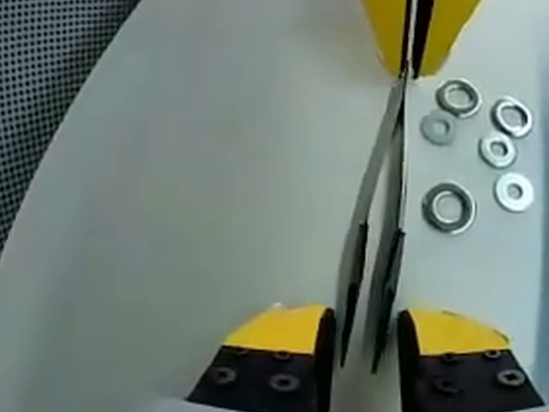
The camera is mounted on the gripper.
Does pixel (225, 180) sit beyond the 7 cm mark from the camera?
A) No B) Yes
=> B
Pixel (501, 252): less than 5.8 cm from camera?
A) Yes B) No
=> B
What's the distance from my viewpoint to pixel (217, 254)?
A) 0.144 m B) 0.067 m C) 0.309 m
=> A
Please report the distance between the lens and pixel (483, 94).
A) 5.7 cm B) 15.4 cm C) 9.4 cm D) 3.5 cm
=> B
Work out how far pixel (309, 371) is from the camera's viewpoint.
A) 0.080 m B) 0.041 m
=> A
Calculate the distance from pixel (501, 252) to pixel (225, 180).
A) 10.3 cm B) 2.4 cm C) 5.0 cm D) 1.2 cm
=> A
